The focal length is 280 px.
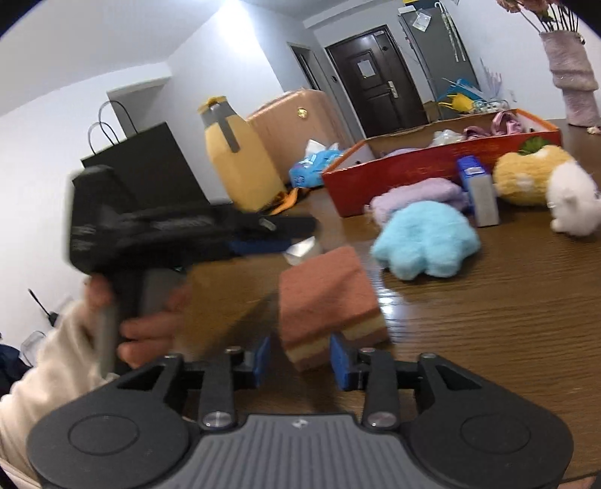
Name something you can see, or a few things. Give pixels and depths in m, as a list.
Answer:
- brown table [488, 320]: 0.150 m
- blue carton [477, 188]: 0.212 m
- blue plush [428, 241]: 0.205 m
- red box [413, 171]: 0.308 m
- pink-topped layered sponge [327, 297]: 0.187 m
- purple plush [413, 194]: 0.268 m

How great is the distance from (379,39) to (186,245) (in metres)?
5.10

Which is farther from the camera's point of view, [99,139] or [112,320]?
[99,139]

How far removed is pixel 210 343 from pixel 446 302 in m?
0.22

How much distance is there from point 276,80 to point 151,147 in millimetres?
2575

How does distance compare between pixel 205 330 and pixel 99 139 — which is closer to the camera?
pixel 205 330

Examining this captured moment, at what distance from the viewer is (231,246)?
0.607 ft

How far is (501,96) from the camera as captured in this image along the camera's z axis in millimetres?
1420

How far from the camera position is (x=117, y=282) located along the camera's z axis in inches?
6.79

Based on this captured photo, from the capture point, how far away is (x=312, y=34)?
3490mm

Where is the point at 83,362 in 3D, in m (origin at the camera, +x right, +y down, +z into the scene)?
(-0.186, 0.076, 0.175)

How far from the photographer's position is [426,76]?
2214mm

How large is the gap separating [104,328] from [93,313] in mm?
22

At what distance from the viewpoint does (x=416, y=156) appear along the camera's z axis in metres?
0.29

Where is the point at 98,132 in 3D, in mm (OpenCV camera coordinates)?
(-2119, -1460, 2069)

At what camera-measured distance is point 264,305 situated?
0.29 meters

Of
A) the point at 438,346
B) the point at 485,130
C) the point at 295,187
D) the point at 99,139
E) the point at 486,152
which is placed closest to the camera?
the point at 438,346

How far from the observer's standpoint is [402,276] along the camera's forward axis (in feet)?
0.71
